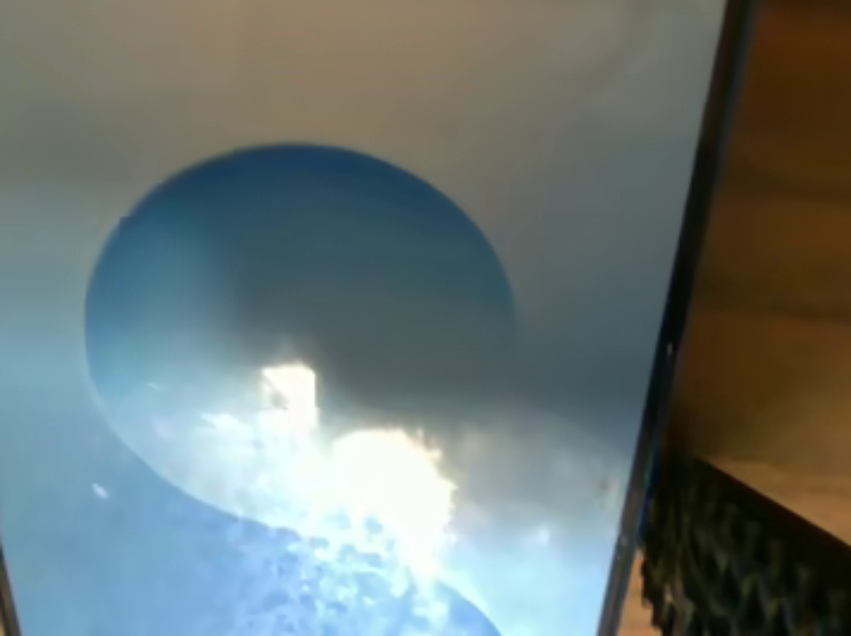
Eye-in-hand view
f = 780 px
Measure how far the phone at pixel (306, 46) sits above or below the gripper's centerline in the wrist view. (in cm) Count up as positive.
+5.6
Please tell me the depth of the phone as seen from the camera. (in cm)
6.8
